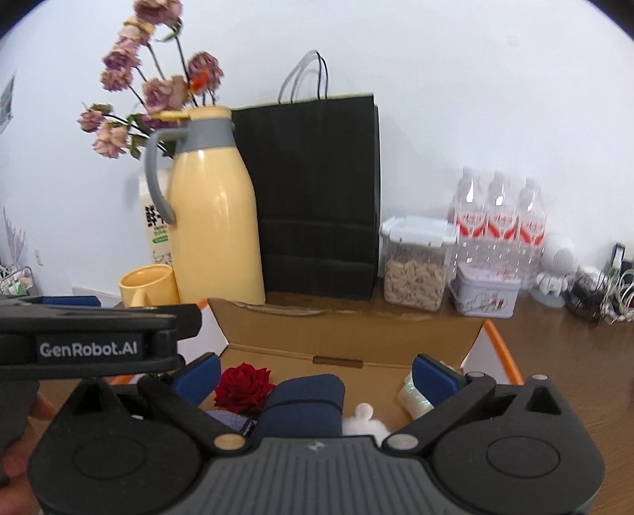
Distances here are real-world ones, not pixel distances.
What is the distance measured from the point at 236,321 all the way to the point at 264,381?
0.098 meters

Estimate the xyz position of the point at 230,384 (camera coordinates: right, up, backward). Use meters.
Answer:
(-0.083, -0.094, -0.262)

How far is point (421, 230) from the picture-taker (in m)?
0.415

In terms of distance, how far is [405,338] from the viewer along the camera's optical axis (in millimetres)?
307

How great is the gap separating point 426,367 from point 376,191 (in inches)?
14.35

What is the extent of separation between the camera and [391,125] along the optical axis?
1.527 ft

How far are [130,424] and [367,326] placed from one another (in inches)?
10.85

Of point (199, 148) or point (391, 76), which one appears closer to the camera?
point (199, 148)

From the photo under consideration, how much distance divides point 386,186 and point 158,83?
436 mm

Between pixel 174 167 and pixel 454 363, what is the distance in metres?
0.433

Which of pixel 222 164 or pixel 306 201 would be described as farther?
pixel 306 201

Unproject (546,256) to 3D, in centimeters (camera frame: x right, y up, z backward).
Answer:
(42.4, 5.5, -42.5)

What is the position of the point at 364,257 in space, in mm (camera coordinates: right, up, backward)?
(73, 45, -459)

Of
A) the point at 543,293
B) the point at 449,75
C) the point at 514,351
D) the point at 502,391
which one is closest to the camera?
the point at 502,391

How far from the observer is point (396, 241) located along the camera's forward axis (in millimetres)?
414

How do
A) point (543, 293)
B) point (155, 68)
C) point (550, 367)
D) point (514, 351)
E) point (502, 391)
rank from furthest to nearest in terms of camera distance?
point (155, 68) > point (543, 293) > point (514, 351) > point (550, 367) > point (502, 391)

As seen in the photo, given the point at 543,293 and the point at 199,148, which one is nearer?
the point at 199,148

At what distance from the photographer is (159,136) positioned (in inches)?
11.37

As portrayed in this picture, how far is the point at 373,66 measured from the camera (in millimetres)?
423

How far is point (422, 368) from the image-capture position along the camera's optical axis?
4.69 inches

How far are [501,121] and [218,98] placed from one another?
57.0 centimetres

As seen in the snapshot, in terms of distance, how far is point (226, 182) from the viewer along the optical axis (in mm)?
357

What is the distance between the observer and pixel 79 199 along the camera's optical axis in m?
0.754
